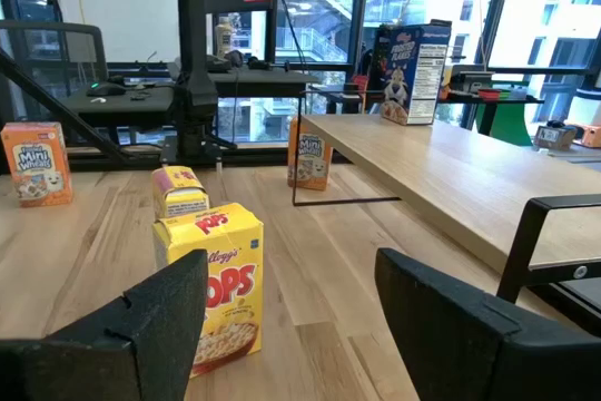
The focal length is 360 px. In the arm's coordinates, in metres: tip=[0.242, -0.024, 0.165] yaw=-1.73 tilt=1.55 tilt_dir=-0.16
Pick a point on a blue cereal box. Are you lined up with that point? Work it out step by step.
Blue cereal box: pixel (416, 54)
Where the gripper would land if it went straight down: below the picture
Error right in the picture: about 0.175 m
Error up in the picture: about 0.385 m
Picture right, in the arm's axes = (cos(yaw), sin(yaw)) = (cos(-1.73), sin(-1.73)) = (-0.159, -0.987)
Picture up, in the arm's axes = (-sin(yaw), cos(yaw)) = (0.987, -0.159)
Move = error right * picture right + error up * picture up = 0.175 * (-0.159, -0.987) + 0.385 * (0.987, -0.159) = (0.352, -0.234) m
New position = tip + move = (0.242, -0.024) + (0.352, -0.234) = (0.594, -0.258) m
Distance to move = sqrt(0.352^2 + (-0.234)^2) = 0.423 m
Lined up (within 0.02 m)? 0.423 >= 0.02, so no
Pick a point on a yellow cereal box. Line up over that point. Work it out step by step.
Yellow cereal box: pixel (222, 230)
Where the gripper would land if it went straight down: below the picture
Error right in the picture: about -0.038 m
Error up in the picture: about 0.133 m
Picture right, in the arm's axes = (cos(yaw), sin(yaw)) = (cos(-1.73), sin(-1.73)) = (-0.159, -0.987)
Picture up, in the arm's axes = (-sin(yaw), cos(yaw)) = (0.987, -0.159)
Move = error right * picture right + error up * picture up = -0.038 * (-0.159, -0.987) + 0.133 * (0.987, -0.159) = (0.137, 0.016) m
New position = tip + move = (0.242, -0.024) + (0.137, 0.016) = (0.379, -0.008) m
Distance to move = sqrt(0.137^2 + 0.016^2) = 0.138 m
Lined up to begin with (within 0.02 m)? 0.138 >= 0.02, so no
